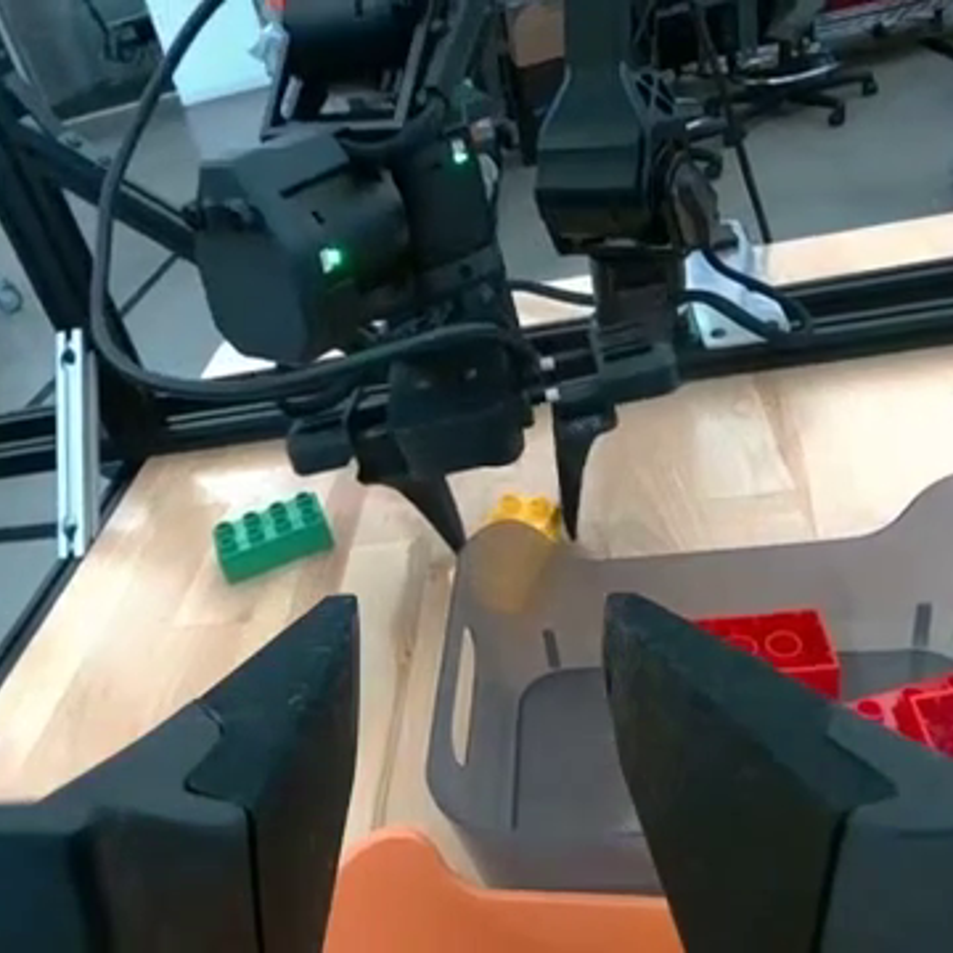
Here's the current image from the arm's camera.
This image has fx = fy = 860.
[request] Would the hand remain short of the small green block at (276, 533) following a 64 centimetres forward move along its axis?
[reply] Nope.
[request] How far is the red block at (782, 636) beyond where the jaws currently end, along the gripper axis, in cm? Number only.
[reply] 17.9
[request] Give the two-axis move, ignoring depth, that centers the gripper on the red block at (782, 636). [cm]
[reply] right 13.2, down 10.9
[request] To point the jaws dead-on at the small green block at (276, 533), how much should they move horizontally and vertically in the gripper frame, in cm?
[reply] left 7.7, down 13.7
